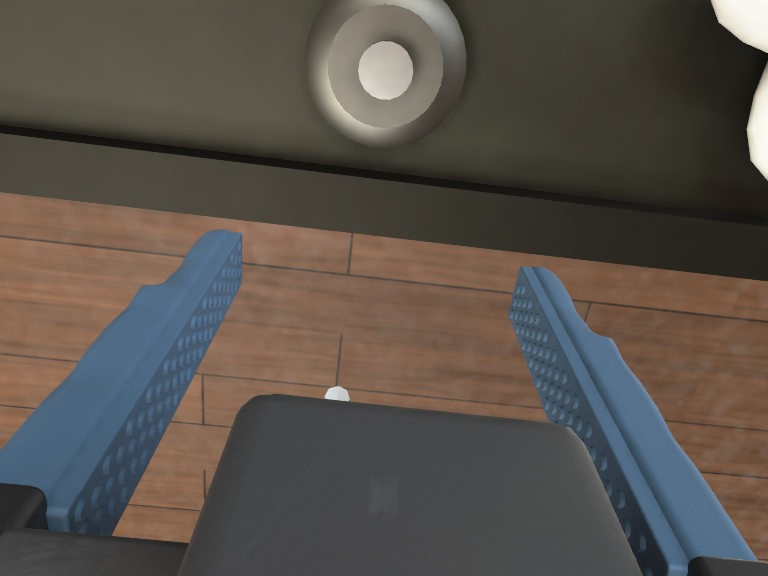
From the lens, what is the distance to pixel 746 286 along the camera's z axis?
1.152m

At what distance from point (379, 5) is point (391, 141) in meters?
0.061

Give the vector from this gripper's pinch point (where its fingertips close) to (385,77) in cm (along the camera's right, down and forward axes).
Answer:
(0.2, -8.8, 7.9)

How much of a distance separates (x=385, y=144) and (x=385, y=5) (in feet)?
0.204

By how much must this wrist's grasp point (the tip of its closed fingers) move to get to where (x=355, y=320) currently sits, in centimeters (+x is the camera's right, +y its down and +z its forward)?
(-5.8, 7.2, 101.7)

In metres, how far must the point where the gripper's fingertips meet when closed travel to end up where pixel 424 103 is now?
0.125

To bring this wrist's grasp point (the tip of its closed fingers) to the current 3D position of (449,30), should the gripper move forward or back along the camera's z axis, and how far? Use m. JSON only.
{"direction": "forward", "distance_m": 0.086}

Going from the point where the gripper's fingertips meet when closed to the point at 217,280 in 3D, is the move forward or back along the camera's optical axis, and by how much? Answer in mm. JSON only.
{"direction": "back", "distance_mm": 29}

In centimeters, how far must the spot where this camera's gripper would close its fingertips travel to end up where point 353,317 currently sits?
101.8

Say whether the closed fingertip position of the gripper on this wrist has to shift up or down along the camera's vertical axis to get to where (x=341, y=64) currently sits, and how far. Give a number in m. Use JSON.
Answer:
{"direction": "up", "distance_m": 0.096}

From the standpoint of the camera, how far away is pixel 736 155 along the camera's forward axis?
29.3 cm

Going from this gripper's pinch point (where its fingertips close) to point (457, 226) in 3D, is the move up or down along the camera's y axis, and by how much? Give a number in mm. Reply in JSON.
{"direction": "up", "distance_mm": 28}

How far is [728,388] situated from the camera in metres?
1.265

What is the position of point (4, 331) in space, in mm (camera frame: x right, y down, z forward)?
(-802, 92, 1195)

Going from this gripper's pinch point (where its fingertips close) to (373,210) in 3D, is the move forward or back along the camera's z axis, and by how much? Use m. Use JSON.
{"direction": "forward", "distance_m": 0.121}

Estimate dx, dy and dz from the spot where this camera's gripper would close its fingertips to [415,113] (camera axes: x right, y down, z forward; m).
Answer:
(0.016, -0.077, 0.094)

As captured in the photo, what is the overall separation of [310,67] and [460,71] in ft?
0.230

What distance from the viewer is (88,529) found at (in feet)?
0.260

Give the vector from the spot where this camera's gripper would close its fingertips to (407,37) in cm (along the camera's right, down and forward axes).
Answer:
(1.2, -10.6, 8.0)

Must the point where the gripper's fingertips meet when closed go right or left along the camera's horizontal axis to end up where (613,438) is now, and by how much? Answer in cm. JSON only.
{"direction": "right", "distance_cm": 4.2}
